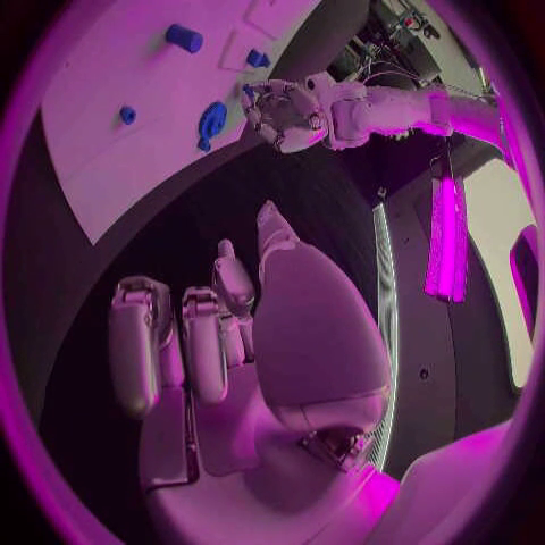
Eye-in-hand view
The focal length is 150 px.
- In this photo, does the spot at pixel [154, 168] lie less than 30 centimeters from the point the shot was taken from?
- Yes
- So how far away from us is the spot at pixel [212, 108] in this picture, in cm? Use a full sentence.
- Relative to the camera, the spot at pixel [212, 108] sits at a depth of 18.8 centimeters.
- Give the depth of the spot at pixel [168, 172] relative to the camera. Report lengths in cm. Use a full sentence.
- The spot at pixel [168, 172] lies at roughly 21.2 centimeters from the camera.
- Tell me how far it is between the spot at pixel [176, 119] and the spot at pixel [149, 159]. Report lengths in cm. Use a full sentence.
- The actual distance between the spot at pixel [176, 119] and the spot at pixel [149, 159] is close to 5.9 centimeters.
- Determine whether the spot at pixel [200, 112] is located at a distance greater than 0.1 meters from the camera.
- Yes
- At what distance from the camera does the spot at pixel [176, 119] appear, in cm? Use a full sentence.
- Measured from the camera, the spot at pixel [176, 119] is 15.0 centimeters away.
